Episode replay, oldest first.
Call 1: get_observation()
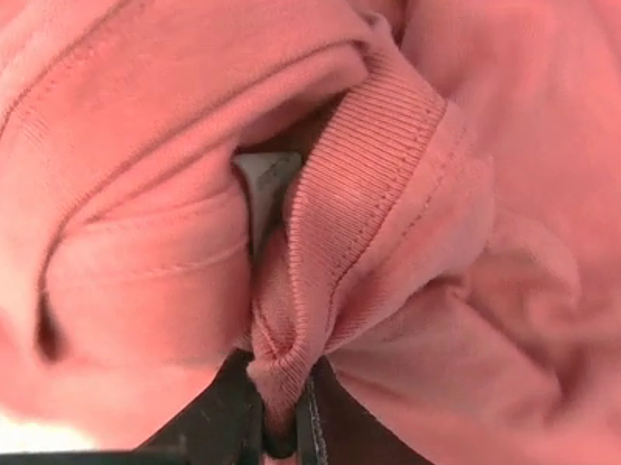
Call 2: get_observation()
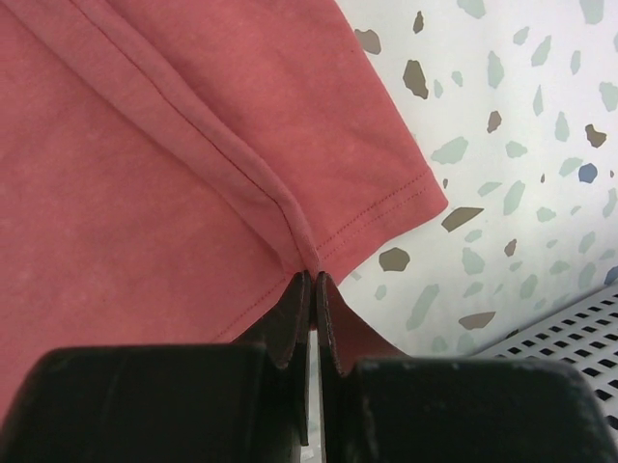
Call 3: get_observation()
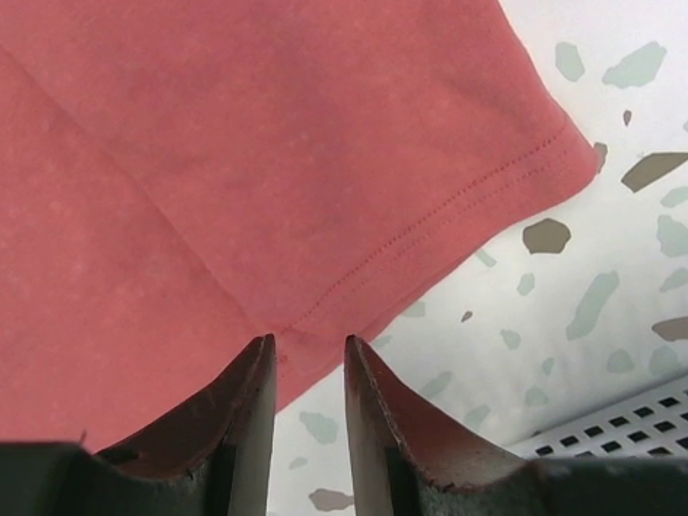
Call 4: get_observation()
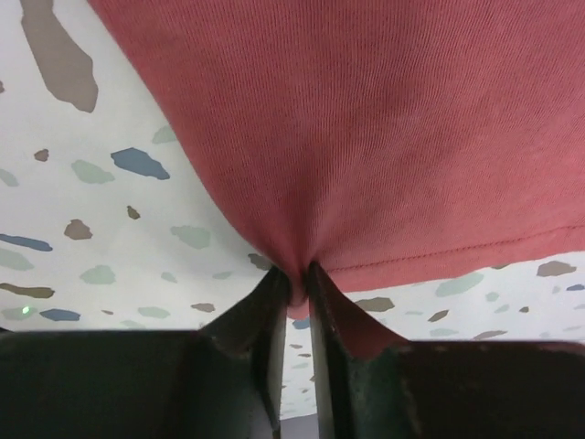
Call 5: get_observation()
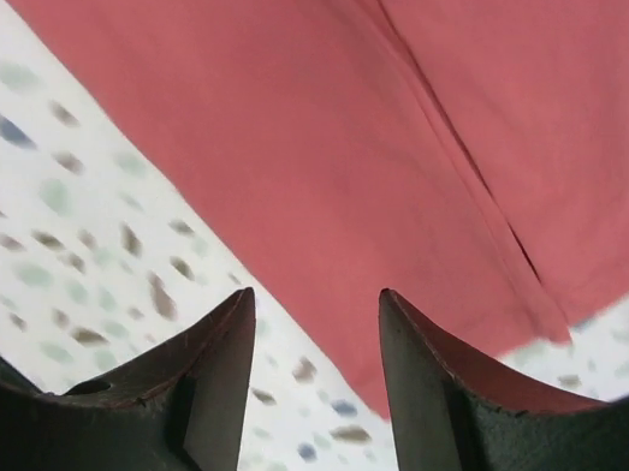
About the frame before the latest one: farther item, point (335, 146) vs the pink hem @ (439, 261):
The pink hem @ (439, 261)
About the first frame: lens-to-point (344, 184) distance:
4.6 inches
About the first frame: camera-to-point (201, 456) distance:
2.9 inches
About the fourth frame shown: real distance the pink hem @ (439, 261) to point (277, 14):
4.5 inches
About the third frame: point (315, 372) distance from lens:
8.6 inches
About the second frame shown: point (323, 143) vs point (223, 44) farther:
Point (323, 143)
